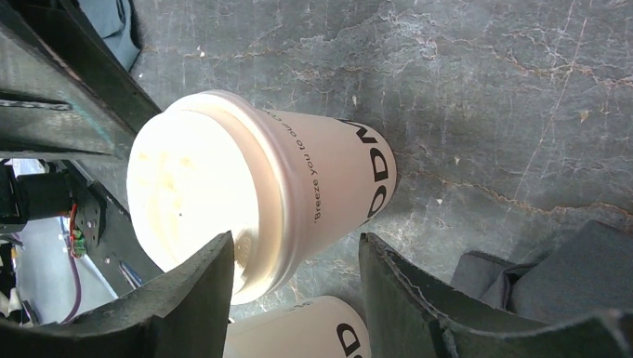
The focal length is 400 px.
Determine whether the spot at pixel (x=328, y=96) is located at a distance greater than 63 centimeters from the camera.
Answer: no
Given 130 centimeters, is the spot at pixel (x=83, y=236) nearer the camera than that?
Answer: yes
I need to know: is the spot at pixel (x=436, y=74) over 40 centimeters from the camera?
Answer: no
